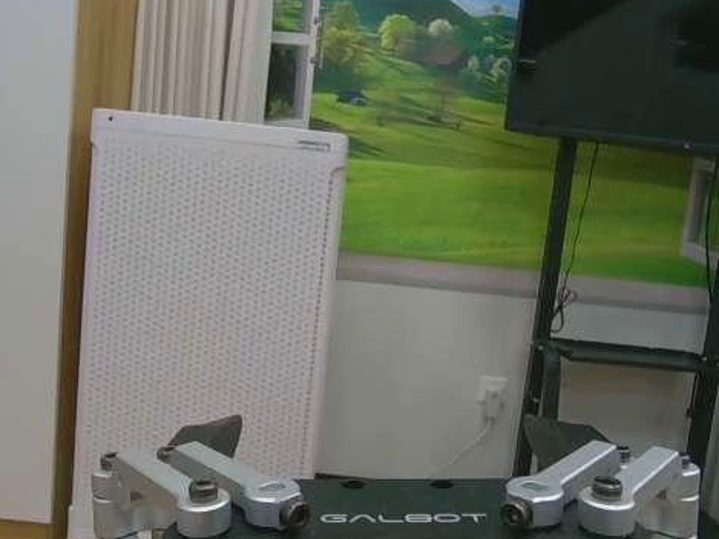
In terms of distance to the camera, which is greater: point x=117, y=11 or point x=459, y=209?
Answer:
point x=459, y=209
Could you estimate how far point x=103, y=63 is from the camera, in metres? A rough figure will do. Digits only.
Answer:
1.5
Which of point x=16, y=498 and point x=499, y=34 is at the front, depth-wise?
Answer:
point x=16, y=498
If I'm looking through this camera, how far away is point x=716, y=155, in metres? A rough figure will do. Digits only.
Answer:
1.6
Quick one: depth of point x=698, y=290, in metres? A rough figure will do. Digits only.
Answer:
1.9
I'm wondering how far point x=499, y=34 is from point x=103, y=63. In metres, please. A rough figure will do. Digits only.
Answer:
1.1
